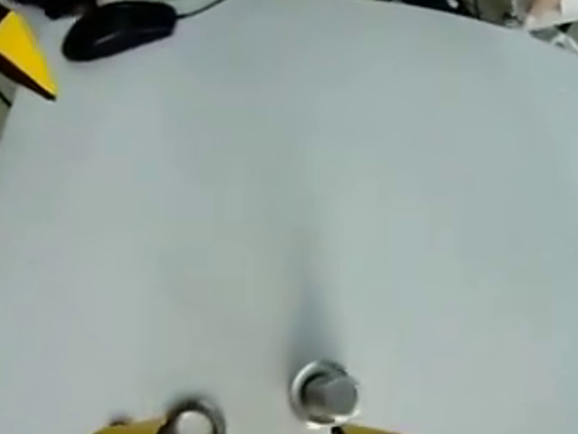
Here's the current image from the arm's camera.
Depth estimate for the point at (334, 29), please. No need to be exact.

340 millimetres.

What's the range from the camera to the point at (361, 240)? No need to be exact.

249 millimetres.

What depth would a depth sensor at the camera report for the point at (429, 429)? No need to be exact.

200 millimetres.

How far back from the lens is the point at (265, 251)? No need to be exact.

239 millimetres.

I'd like the distance from the camera to the point at (303, 206). No need to be exact.

255 millimetres.

Work out how far the point at (361, 240) is from the point at (303, 206). No need to be exact.

44 millimetres.

